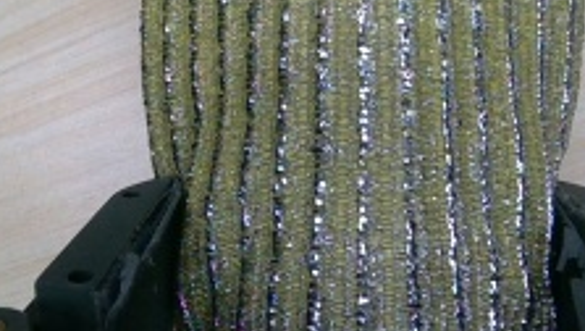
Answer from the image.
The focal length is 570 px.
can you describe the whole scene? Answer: a ribbed yellowish-green fabric item with shiny silver and dark stripes fills the middle of the view. black gripper fingers sit on either side of it, near the bottom. behind it is a light surface with a wood grain look.
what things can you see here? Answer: a striped, glittery piece of fabric, two black gripper fingers and a pale wood-look surface.
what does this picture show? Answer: a close-up of a ribbed, olive-yellow fabric item with sparkly silver stripes between the black fingers of a gripper.
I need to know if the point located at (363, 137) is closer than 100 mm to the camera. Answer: Yep
